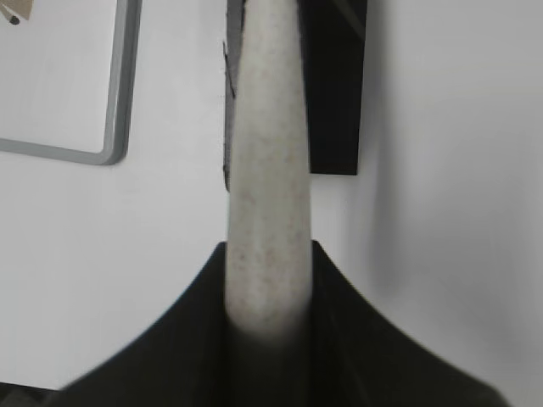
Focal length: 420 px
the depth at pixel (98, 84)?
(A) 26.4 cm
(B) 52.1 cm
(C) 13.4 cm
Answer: A
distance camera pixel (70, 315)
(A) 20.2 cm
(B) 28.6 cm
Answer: B
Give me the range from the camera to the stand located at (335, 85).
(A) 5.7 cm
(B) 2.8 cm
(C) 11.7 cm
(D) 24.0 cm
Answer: D
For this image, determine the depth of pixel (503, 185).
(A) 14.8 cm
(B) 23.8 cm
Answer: B
